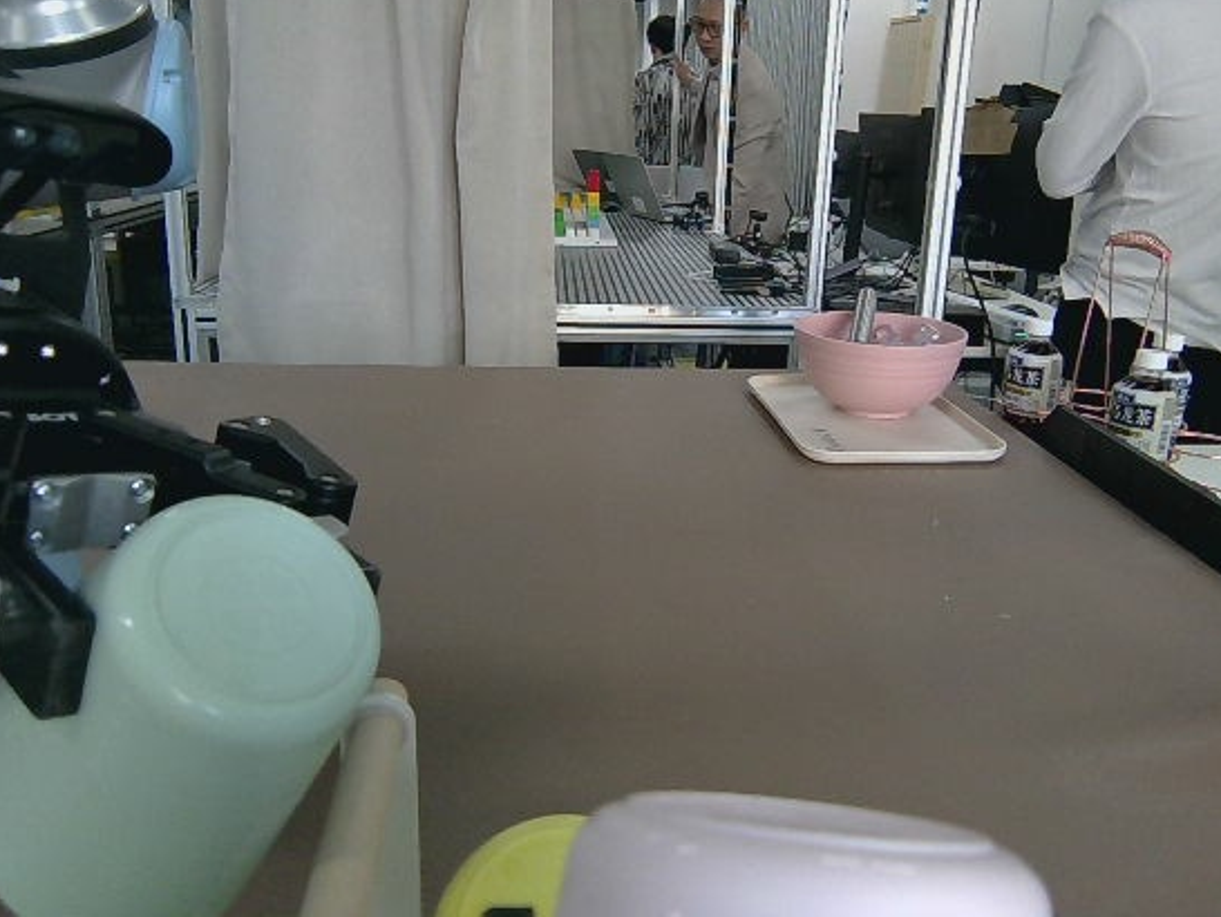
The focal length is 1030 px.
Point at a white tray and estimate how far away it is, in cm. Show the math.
Pixel: (935, 435)
Endpoints: (767, 410), (1003, 451)
Span in pixels = √((1003 - 767)² + (451 - 410)²) = 240 px
Actual span ≈ 25.9 cm
Depth = focal length × actual span / span in pixels = 1030 × 25.9 / 240 = 111.2 cm
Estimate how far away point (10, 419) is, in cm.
27.0
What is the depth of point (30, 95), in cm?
31.0
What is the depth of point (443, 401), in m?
1.20
